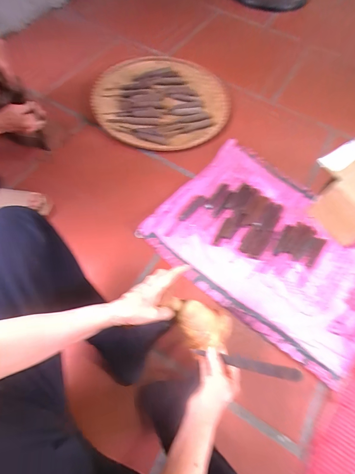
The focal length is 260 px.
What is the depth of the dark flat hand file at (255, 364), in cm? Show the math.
Endpoints: (194, 351), (302, 377)
Physical size ≈ 20.7 cm
Apparent size = √((302 − 194)² + (377 − 351)²) = 111 px
Depth = focal length × physical size / apparent size = 260 × 20.7 / 111 = 48.5 cm
